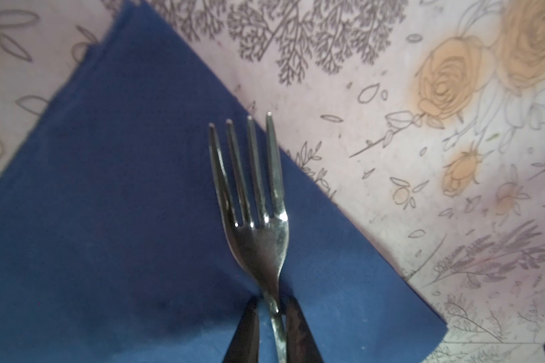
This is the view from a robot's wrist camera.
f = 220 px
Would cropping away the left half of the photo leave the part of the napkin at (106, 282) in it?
No
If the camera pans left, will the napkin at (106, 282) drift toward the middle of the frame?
Yes
